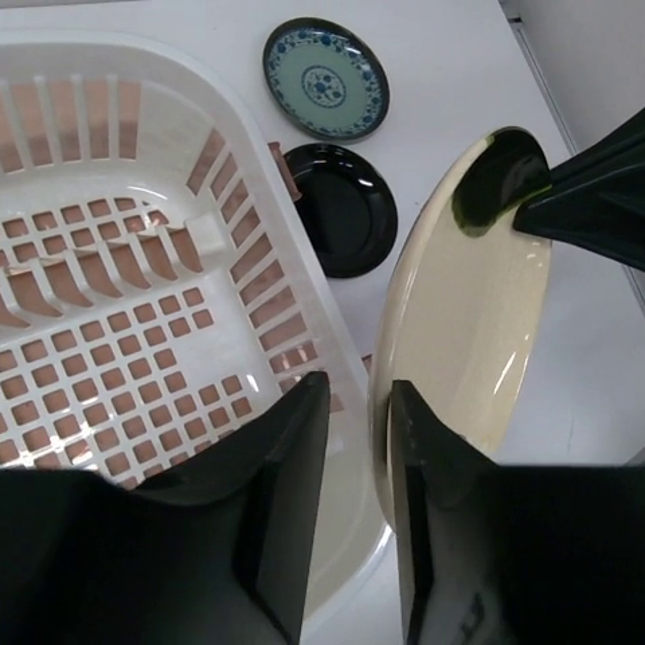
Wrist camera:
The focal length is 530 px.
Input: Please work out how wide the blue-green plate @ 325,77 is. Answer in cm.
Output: 14.9
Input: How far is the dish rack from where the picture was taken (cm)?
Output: 45.7
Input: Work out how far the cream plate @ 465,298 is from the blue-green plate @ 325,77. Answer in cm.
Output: 49.1
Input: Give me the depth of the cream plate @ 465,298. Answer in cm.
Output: 20.7
